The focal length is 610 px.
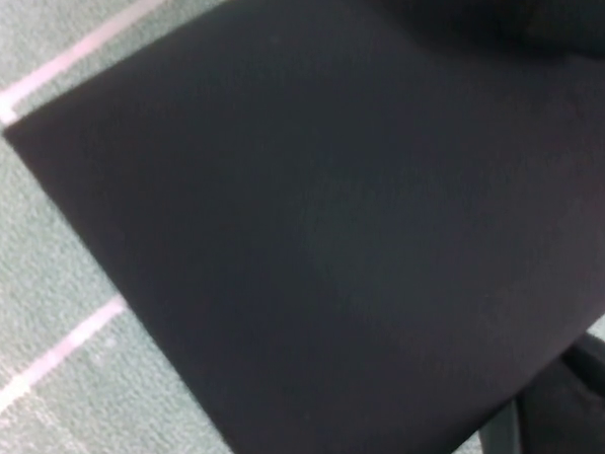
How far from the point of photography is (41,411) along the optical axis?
9.7cm

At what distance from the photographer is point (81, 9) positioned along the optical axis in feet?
0.35

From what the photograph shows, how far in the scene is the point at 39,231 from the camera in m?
0.10

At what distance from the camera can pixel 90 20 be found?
10.8cm

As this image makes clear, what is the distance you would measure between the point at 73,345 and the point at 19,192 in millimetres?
27

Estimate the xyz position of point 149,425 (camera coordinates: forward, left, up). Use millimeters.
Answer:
(101, 25, -33)

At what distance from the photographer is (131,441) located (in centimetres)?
9.9

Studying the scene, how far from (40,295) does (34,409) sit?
1.8 cm

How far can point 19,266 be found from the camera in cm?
9.9

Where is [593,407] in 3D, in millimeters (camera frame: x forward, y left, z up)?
(66, -31, -19)

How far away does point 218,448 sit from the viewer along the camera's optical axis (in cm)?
10.5

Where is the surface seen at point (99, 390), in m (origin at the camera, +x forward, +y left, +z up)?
(0.099, 0.033, -0.027)

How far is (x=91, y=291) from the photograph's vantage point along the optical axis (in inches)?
3.99

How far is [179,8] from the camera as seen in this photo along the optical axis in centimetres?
11.3
